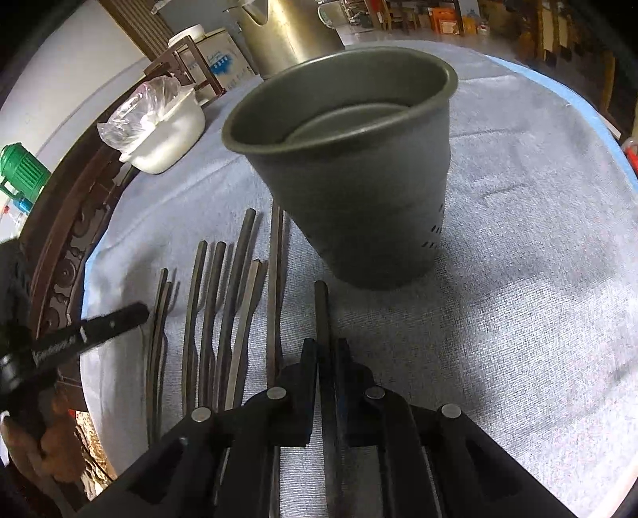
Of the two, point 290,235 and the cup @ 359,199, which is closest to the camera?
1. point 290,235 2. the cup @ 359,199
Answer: 2
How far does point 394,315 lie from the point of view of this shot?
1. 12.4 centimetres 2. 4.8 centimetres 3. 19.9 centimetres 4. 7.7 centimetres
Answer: 1
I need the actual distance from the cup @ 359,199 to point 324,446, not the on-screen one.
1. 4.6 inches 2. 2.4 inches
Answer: 1
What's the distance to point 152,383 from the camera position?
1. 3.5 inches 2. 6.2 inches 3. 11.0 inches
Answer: 2
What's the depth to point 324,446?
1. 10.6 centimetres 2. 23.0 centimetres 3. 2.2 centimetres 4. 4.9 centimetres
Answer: 1
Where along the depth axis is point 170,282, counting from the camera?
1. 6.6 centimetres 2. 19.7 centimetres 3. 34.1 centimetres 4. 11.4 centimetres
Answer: 2
